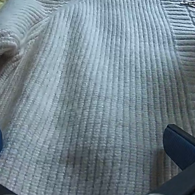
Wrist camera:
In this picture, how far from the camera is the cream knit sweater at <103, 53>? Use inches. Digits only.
9.1

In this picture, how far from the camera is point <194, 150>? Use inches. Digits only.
4.2

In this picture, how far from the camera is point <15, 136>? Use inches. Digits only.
6.1

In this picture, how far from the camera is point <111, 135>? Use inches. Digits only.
6.3

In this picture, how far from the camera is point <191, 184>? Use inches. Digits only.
2.7

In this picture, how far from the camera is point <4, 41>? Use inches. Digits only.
6.8

